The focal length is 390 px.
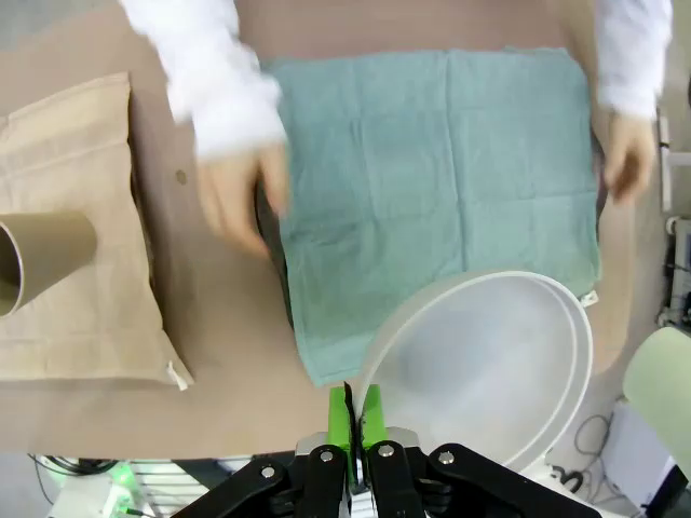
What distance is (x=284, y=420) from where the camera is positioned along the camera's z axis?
0.461 m

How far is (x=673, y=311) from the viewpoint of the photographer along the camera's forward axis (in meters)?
1.480

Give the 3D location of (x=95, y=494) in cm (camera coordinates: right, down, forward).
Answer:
(-47.4, 43.7, 54.6)

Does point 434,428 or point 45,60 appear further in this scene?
point 45,60

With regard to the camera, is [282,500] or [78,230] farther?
[78,230]

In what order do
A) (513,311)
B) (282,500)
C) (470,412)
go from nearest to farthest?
1. (282,500)
2. (513,311)
3. (470,412)

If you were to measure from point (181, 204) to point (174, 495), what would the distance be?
60.2 cm

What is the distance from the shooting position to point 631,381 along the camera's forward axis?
206mm

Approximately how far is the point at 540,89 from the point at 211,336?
0.484 meters

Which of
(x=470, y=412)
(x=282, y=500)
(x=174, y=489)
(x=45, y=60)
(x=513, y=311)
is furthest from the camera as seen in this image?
(x=174, y=489)

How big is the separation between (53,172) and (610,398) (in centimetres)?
227.1

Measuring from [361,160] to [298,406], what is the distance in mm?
298

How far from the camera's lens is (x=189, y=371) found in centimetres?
43.4

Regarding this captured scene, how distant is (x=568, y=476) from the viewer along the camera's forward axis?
1.680 m

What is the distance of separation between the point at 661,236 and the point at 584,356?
1.982 m

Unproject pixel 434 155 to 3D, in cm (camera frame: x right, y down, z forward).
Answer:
(9.7, -11.8, 40.2)

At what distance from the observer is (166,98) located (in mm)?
367

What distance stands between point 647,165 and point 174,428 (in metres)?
0.655

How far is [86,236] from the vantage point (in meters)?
0.360

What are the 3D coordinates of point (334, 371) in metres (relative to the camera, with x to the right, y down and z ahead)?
(-0.012, 0.125, 0.450)

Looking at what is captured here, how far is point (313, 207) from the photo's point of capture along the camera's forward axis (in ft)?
1.309

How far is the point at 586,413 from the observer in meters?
1.600

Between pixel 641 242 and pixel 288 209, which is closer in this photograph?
pixel 288 209
